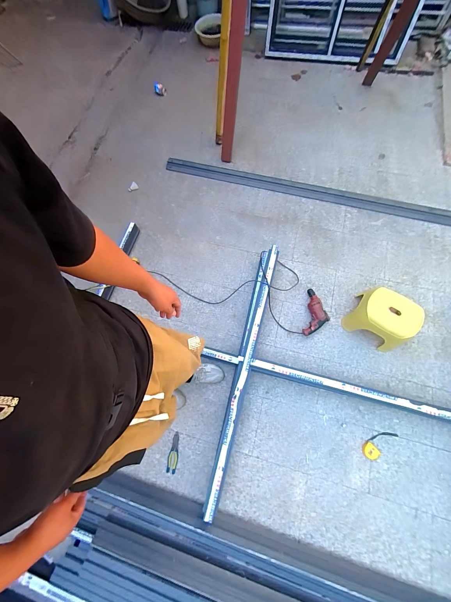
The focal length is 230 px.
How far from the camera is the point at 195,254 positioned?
5.469 feet

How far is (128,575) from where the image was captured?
1.038m

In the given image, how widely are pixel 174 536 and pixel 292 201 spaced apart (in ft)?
6.711

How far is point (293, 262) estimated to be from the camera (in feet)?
5.132

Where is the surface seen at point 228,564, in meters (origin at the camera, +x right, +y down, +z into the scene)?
(0.015, 1.202, 1.069)

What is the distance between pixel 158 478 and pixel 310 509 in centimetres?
78.4

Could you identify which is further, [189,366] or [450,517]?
[450,517]

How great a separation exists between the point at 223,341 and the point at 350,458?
35.44 inches

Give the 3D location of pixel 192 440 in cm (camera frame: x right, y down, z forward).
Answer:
(-17.8, 76.1, 127.9)

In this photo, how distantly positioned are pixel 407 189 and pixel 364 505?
2.000 m

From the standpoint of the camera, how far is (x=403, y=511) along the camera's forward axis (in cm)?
116.4

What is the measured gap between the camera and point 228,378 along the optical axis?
4.467 feet

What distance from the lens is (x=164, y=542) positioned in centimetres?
109.7

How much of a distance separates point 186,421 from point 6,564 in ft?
3.211

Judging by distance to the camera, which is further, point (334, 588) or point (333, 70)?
point (333, 70)

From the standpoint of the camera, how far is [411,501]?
1.173 m

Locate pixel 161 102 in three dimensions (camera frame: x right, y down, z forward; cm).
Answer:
(-56.9, -176.3, 207.9)

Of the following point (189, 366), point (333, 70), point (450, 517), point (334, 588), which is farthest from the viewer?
point (333, 70)

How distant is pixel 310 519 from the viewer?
1.153 meters

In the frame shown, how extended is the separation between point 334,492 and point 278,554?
1.258ft

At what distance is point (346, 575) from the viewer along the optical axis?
41.67 inches

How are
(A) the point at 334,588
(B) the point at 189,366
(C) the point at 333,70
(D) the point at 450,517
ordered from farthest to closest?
(C) the point at 333,70
(D) the point at 450,517
(A) the point at 334,588
(B) the point at 189,366

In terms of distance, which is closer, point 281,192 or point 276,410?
point 276,410
